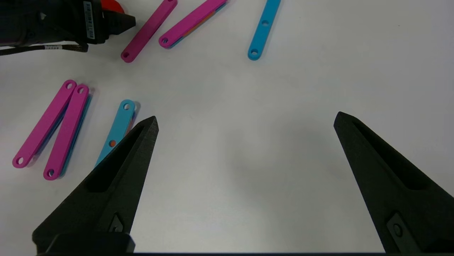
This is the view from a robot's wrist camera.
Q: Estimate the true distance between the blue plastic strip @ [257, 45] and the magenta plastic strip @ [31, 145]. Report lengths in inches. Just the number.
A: 12.6
